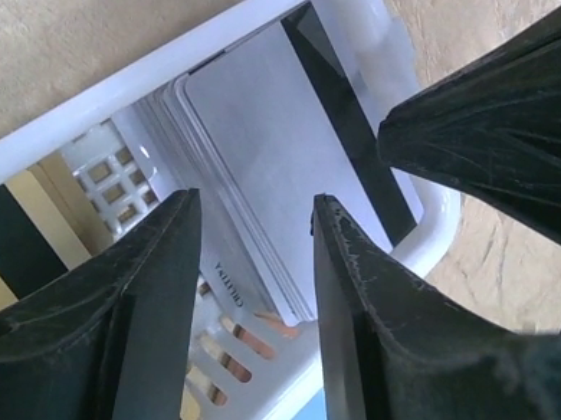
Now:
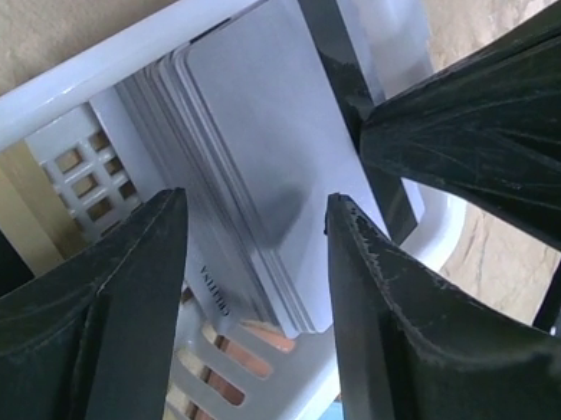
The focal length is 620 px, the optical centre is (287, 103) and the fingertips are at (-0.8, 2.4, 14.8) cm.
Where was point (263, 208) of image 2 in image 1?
[260, 213]
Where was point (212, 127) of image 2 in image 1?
[210, 144]
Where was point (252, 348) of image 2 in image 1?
[262, 335]
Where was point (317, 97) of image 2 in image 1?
[308, 114]
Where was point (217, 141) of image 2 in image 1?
[216, 156]
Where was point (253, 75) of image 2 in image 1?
[247, 98]
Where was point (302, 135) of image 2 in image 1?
[295, 147]
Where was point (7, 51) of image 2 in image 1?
[48, 83]
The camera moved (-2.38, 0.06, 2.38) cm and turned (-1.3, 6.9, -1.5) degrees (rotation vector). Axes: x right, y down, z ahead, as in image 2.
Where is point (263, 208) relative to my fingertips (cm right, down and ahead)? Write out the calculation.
In image 1: (260, 213)
Lens distortion: small
Without the rotation = (260, 213) rotated by (1.3, -6.9, 1.5) degrees = (182, 198)
Shift in x = 182 - 263 = -81 px
Pixels from centre = 182 - 287 = -105 px
Depth = (focal length · move right - pixels from centre · move ahead) / shift = (620 · (-2.38) - (-105) · 2.38) / (-81) = (-1475.6 - (-249.9)) / (-81) = -1225.7 / (-81) = 15.1 cm
Right of the camera = (x - centre x) · depth / focal length = (263 - 287) · 15.1 / 620 = -0.6 cm
Down from the camera = (y - centre y) · depth / focal length = (208 - 103) · 15.1 / 620 = 2.6 cm
From the fingertips = (right, down, depth) - fingertips = (-0.6, 2.6, 15.1) - (-0.8, 2.4, 14.8) = (0.2, 0.2, 0.3) cm
Would closing now pinch that exact spot? yes
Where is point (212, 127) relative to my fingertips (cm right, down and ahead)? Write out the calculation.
In image 1: (210, 144)
Lens distortion: small
Without the rotation = (210, 144) rotated by (1.3, -6.9, 1.5) degrees = (132, 128)
Shift in x = 132 - 212 = -80 px
Pixels from centre = 132 - 287 = -155 px
Depth = (focal length · move right - pixels from centre · move ahead) / shift = (620 · (-2.38) - (-155) · 2.38) / (-80) = (-1475.6 - (-368.9)) / (-80) = -1106.7 / (-80) = 13.8 cm
Right of the camera = (x - centre x) · depth / focal length = (212 - 287) · 13.8 / 620 = -1.7 cm
Down from the camera = (y - centre y) · depth / focal length = (127 - 103) · 13.8 / 620 = 0.5 cm
From the fingertips = (right, down, depth) - fingertips = (-1.7, 0.5, 13.8) - (-0.8, 2.4, 14.8) = (-0.9, -1.9, -1.0) cm
Would closing now pinch that exact spot? no
